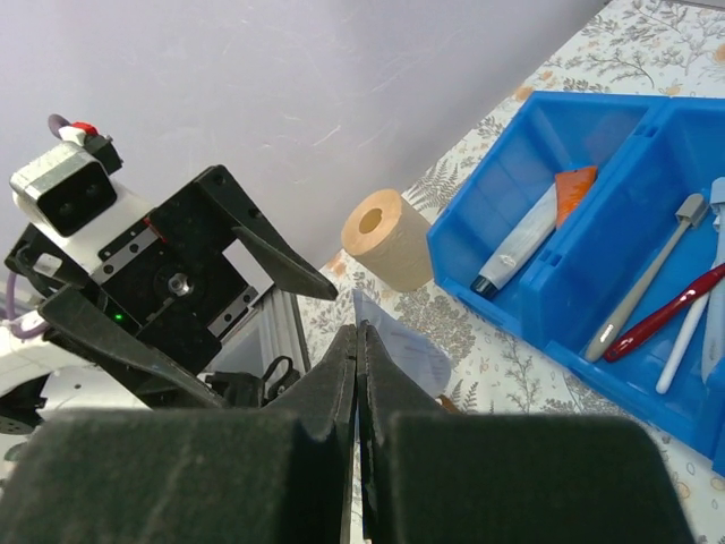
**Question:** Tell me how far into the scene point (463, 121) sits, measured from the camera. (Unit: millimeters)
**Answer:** Point (463, 121) sits about 782 mm away.

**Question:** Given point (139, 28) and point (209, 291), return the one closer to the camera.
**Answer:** Point (209, 291) is nearer the lens.

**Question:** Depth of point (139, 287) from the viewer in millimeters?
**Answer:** Looks like 289 mm.

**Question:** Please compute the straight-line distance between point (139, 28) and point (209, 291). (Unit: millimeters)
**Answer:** Looks like 470 mm.

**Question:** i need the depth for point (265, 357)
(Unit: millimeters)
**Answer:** I'd say 808 mm.

